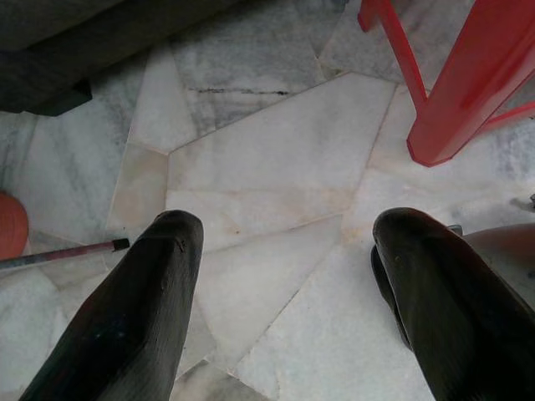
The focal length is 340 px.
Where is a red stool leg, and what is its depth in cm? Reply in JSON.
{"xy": [491, 60], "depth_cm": 31.5}
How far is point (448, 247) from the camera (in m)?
0.072
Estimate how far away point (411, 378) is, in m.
0.580
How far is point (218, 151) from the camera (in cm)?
70.9
